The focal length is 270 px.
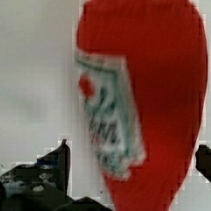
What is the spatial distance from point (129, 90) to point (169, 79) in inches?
0.97

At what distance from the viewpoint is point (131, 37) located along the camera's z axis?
0.163m

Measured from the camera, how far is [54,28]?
0.191 meters

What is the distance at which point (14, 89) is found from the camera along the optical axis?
0.595ft

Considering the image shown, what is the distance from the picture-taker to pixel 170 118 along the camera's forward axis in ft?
0.573

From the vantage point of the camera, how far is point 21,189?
102 millimetres

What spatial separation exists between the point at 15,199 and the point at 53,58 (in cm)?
11.3

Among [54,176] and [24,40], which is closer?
[54,176]

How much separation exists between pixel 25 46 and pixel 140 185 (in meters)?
0.122

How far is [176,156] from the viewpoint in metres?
0.179

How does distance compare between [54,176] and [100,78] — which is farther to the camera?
[100,78]

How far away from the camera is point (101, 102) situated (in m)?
0.171

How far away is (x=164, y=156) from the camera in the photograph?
0.585 ft

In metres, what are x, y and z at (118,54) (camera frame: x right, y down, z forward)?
(0.008, -0.031, 0.164)

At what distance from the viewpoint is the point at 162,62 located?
166 mm

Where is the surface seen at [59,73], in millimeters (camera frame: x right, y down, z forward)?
(-33, -23, 189)

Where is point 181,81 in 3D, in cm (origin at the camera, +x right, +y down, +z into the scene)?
(4.6, -1.5, 17.1)

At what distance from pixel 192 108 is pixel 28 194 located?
0.387 feet

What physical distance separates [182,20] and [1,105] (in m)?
0.127

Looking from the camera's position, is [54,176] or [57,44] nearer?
[54,176]

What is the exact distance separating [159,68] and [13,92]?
97 mm
